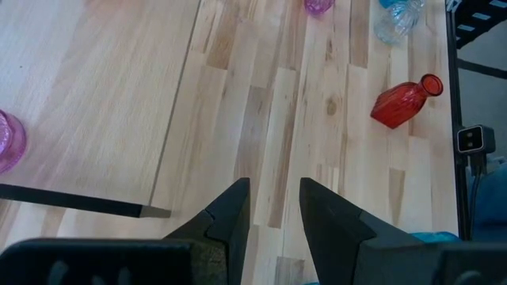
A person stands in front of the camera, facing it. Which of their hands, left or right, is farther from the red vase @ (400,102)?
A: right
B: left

A: right

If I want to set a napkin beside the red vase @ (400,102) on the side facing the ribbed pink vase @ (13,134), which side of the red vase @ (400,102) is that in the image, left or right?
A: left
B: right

A: left

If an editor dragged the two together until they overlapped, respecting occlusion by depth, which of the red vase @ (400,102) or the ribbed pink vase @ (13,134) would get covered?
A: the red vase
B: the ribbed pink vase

A: the red vase

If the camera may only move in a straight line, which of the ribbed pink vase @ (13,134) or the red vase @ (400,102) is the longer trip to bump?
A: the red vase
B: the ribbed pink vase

A: the red vase

